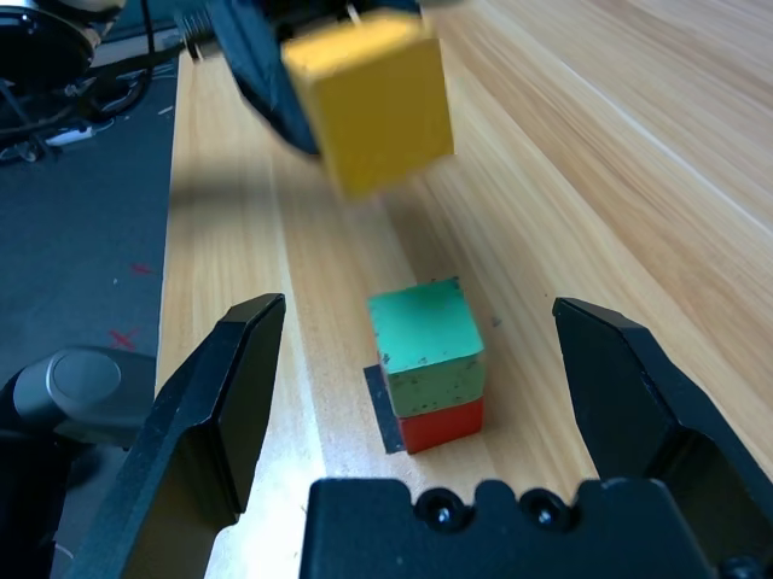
When painting this scene from back to front, would the green block @ (428, 338) be painted after the yellow block @ (368, 83)?
no
Assuming identical actual sizes, which would cover fewer pixels: the red block @ (425, 431) or the yellow block @ (368, 83)?
the red block
